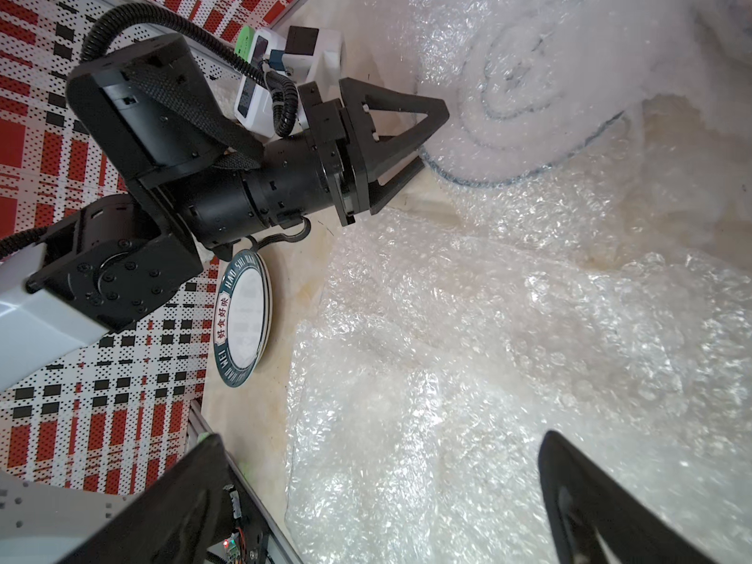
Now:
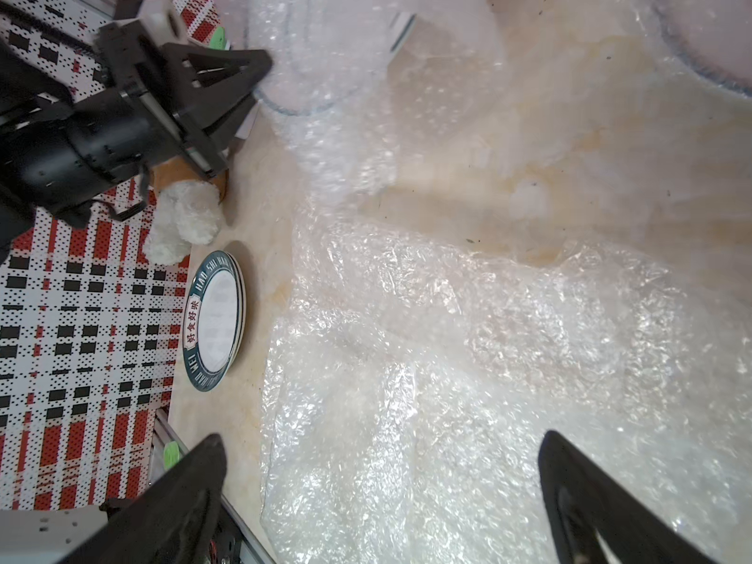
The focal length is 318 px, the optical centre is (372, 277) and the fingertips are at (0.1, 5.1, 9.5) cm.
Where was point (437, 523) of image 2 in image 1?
[465, 540]
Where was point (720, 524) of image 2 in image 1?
out of view
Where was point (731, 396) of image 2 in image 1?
out of view
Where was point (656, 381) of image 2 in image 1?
[728, 404]
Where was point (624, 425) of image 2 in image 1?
[688, 457]
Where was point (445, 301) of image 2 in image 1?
[484, 304]
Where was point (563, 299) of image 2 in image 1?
[619, 306]
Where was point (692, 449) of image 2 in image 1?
out of view
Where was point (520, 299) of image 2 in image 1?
[569, 304]
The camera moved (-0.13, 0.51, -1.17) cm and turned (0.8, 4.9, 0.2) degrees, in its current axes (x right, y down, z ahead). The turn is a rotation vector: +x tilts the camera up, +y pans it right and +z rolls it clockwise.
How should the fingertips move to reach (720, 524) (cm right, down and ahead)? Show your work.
Match in image 1: out of view, so can't triangulate
Depth ≈ 14.9 cm
Right of the camera ≈ 16.3 cm
Down from the camera ≈ 10.9 cm
From the fingertips = (right, down, depth) − fingertips = (16.3, 10.9, 14.9) − (0.1, 5.1, 9.5) = (16.2, 5.8, 5.4) cm
Between the fingers? no
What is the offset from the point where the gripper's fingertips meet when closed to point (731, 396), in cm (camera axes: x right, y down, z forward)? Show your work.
Match in image 1: out of view, so can't triangulate
Depth ≈ 15.1 cm
Right of the camera ≈ 17.1 cm
Down from the camera ≈ 5.3 cm
From the fingertips = (right, down, depth) − fingertips = (17.1, 5.3, 15.1) − (0.1, 5.1, 9.5) = (17.0, 0.2, 5.6) cm
Between the fingers? no
